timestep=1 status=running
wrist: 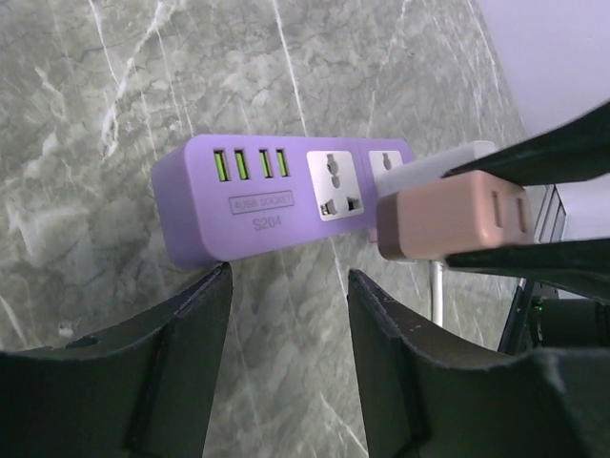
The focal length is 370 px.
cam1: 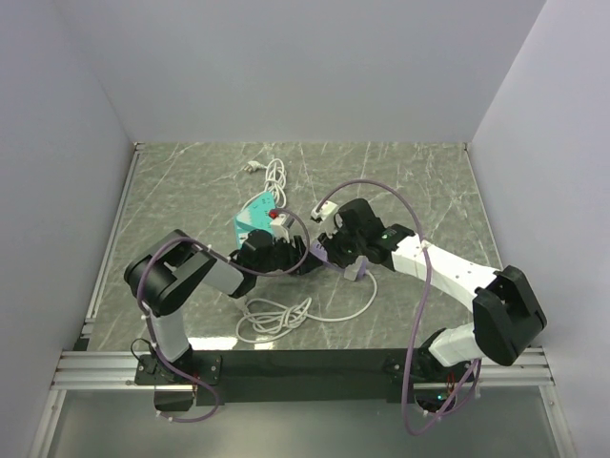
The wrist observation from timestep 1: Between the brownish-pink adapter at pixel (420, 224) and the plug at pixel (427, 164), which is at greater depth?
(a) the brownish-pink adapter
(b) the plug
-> (b)
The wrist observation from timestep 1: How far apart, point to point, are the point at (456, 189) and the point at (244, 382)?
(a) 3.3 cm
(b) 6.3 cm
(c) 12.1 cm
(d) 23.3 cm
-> (c)
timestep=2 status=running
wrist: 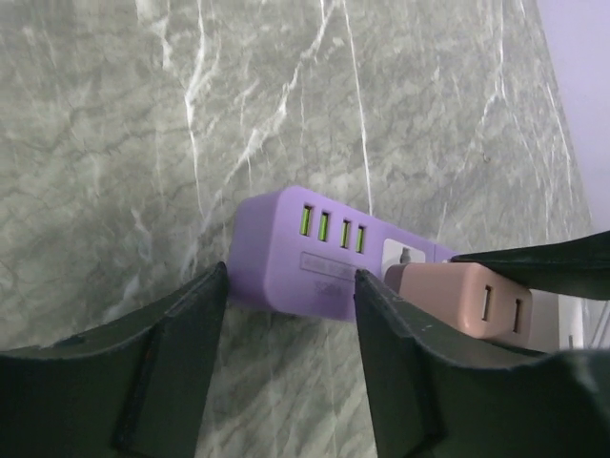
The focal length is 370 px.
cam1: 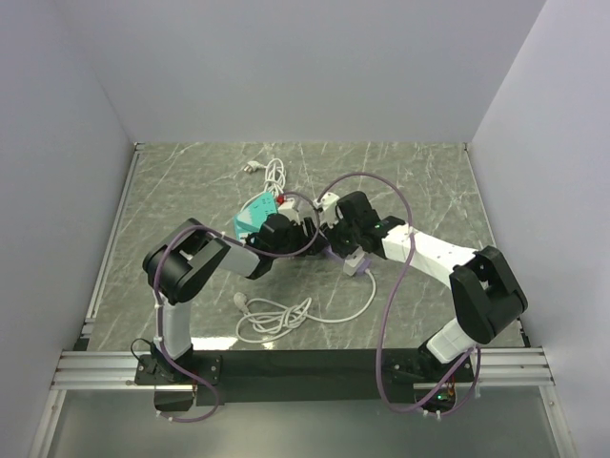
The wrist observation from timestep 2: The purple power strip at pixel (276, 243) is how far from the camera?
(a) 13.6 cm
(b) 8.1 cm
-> (a)
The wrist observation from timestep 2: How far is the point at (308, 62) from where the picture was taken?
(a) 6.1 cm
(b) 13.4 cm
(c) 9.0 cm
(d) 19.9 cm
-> (d)
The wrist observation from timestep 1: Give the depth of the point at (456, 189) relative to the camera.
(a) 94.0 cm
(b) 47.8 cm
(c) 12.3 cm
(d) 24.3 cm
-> (c)
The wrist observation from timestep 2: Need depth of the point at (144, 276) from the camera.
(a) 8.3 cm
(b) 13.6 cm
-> (b)
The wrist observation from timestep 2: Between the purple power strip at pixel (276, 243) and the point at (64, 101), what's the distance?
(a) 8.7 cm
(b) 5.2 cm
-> (a)
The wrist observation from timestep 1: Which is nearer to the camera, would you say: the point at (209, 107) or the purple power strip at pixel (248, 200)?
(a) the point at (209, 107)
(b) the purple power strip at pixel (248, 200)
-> (b)
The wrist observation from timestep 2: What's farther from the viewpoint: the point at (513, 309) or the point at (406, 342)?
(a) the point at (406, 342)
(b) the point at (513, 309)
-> (b)
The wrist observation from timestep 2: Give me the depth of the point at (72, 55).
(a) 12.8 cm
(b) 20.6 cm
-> (a)
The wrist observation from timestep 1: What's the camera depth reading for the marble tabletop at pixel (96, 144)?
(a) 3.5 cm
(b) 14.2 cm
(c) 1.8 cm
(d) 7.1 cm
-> (b)
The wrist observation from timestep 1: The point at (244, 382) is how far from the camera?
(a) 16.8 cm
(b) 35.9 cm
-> (a)
